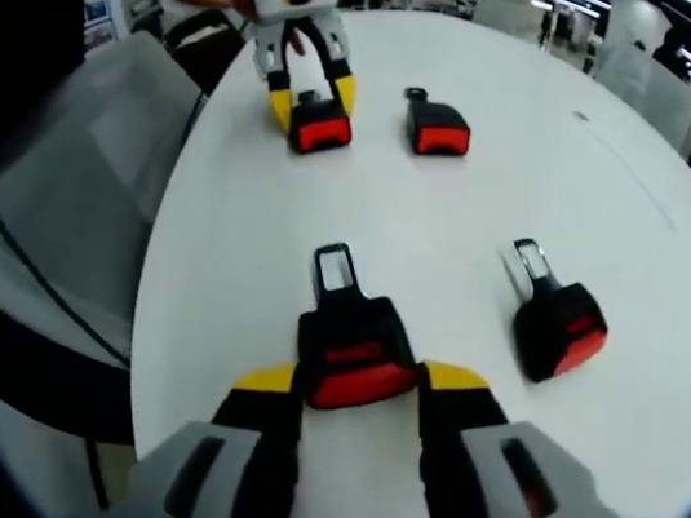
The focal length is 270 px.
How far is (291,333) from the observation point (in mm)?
142

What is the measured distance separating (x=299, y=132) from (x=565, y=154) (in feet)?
0.961

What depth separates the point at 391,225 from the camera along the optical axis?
7.00 inches

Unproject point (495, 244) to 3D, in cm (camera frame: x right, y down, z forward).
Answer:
(10.0, -0.9, 16.3)

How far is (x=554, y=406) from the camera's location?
101 millimetres

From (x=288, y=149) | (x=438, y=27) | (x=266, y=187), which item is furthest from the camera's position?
(x=438, y=27)

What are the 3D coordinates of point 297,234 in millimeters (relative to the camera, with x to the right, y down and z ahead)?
(-32, -16, 179)

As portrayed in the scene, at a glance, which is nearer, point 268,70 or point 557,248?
point 557,248

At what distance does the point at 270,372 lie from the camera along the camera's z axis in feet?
0.324

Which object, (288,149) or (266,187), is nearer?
(266,187)

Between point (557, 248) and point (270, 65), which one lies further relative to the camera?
point (270, 65)

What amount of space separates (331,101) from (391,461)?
287 millimetres

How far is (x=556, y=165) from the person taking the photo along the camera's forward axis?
8.23 inches

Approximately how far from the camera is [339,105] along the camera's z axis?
0.227m

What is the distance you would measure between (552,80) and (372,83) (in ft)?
1.574

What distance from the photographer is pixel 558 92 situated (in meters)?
0.348

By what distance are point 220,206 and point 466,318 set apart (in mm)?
196

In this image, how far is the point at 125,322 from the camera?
0.518 ft

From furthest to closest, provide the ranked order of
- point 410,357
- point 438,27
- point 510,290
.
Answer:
point 438,27, point 510,290, point 410,357

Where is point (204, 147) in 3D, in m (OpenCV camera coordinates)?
(-0.160, -0.124, 0.260)

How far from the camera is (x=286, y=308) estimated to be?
0.494 feet

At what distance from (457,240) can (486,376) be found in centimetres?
8.8

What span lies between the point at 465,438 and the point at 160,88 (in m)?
0.486
